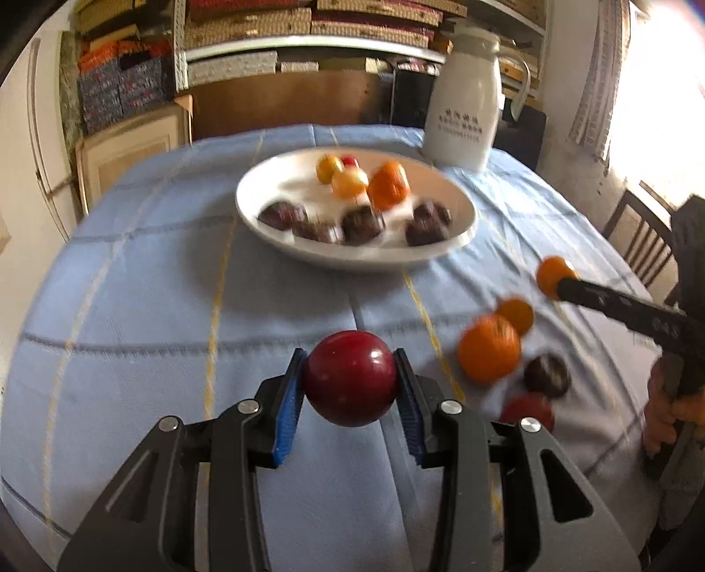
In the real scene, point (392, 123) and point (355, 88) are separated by 24 centimeters, point to point.
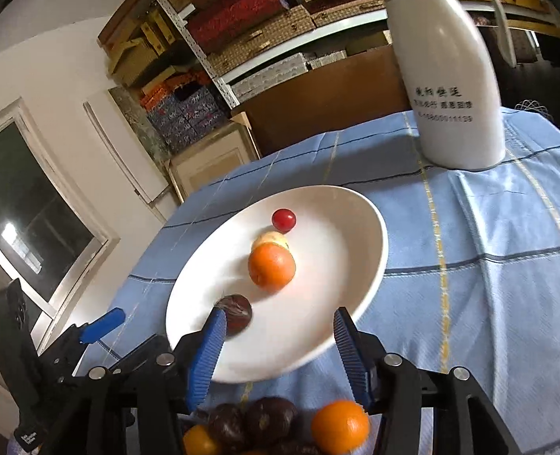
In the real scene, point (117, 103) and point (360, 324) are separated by 172 centimeters, point to point.
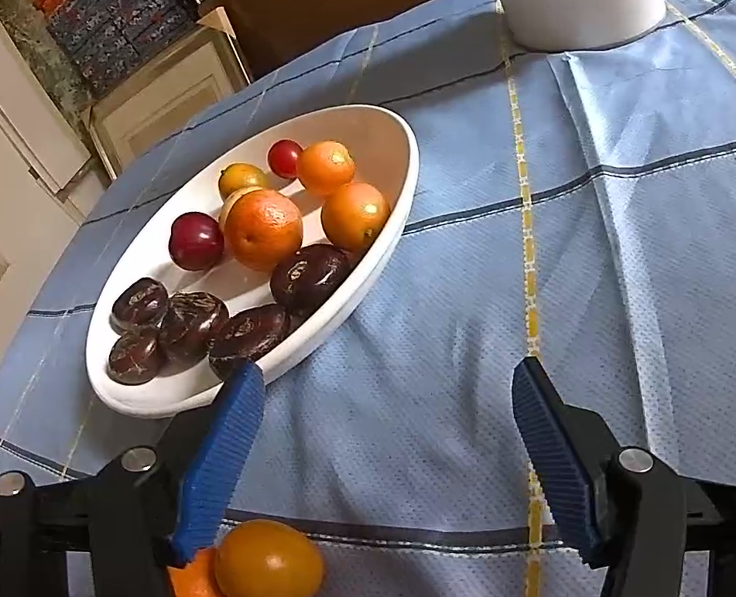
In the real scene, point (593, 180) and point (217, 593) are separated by 25 centimeters, point to point.
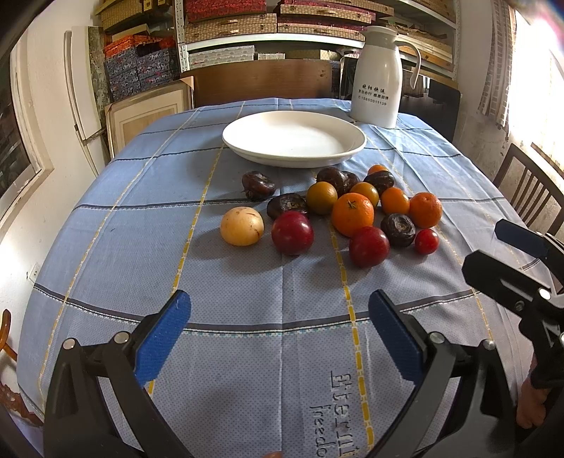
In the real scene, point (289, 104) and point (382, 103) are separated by 30 centimeters, point to point.
